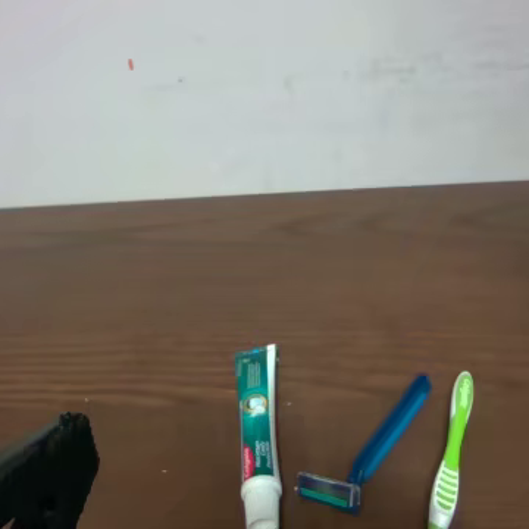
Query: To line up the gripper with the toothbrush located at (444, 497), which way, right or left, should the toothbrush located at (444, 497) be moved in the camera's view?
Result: Left.
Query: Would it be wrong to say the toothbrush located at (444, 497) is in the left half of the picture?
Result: Yes.
